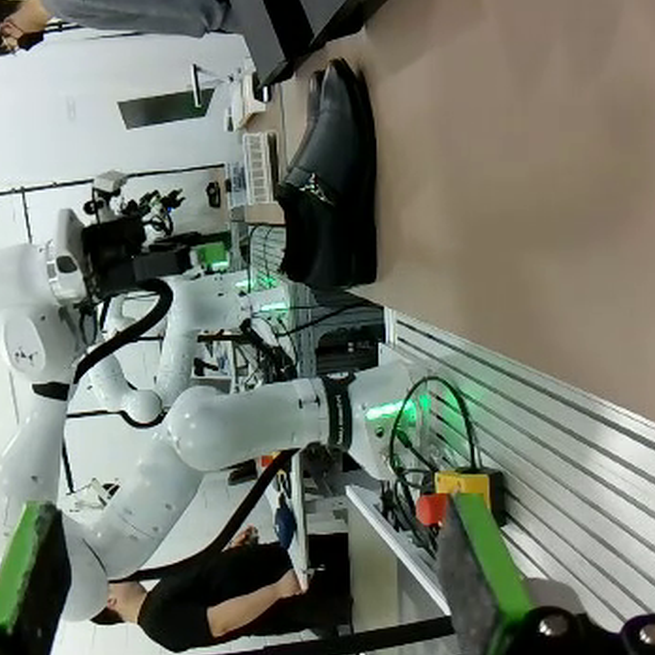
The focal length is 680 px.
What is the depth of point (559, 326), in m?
0.41
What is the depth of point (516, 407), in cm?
74.7
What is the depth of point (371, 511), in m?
1.20
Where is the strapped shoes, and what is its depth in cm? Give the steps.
Location: (332, 181)
Opposite edges: (287, 174), (375, 174)
Span in pixels = 375 - 287 = 88 px
Real span ≈ 10.5 cm
Distance from the camera = focal length · real span / span in pixels = 680 · 10.5 / 88 = 81.1 cm
